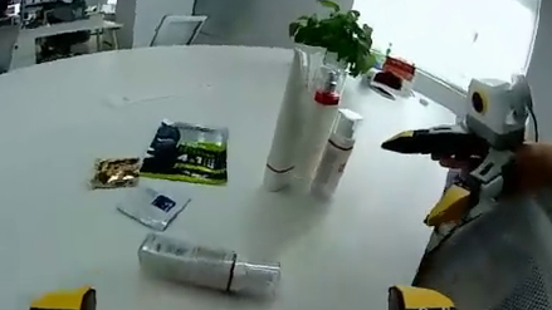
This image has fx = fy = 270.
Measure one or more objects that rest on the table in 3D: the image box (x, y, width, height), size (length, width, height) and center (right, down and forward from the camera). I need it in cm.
- clear plastic bottle: [138, 233, 142, 64]; [12.3, 2.8, 3.1]; [-5.7, 10.2, 20.7] cm

